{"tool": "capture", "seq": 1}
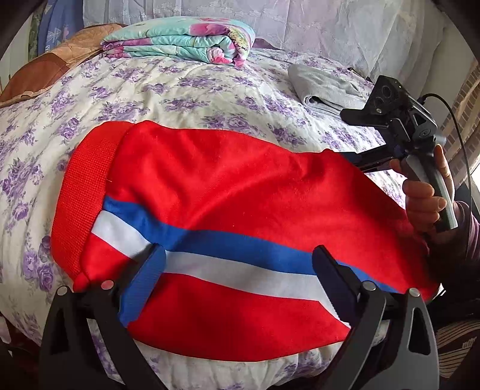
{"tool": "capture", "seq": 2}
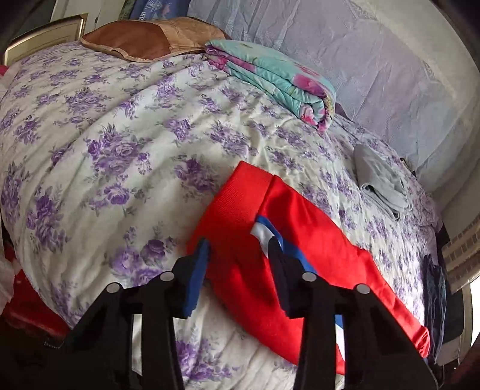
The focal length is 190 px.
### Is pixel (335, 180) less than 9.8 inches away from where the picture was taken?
nope

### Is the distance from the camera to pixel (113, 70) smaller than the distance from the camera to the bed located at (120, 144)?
nope

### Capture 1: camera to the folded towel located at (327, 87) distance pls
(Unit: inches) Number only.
13.8

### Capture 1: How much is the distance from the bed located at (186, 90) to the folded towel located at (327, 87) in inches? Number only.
12.9

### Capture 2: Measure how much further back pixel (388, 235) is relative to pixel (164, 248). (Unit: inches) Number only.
8.8

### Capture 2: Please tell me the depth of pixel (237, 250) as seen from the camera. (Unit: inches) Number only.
4.7

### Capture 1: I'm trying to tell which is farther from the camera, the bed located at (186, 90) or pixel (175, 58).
pixel (175, 58)

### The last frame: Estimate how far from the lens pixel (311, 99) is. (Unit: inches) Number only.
16.5

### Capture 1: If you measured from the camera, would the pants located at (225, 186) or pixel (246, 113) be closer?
pants located at (225, 186)

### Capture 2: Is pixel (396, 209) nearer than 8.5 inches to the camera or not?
nope

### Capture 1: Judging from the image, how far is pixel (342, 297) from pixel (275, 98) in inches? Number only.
14.2

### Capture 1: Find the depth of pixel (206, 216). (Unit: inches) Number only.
4.8

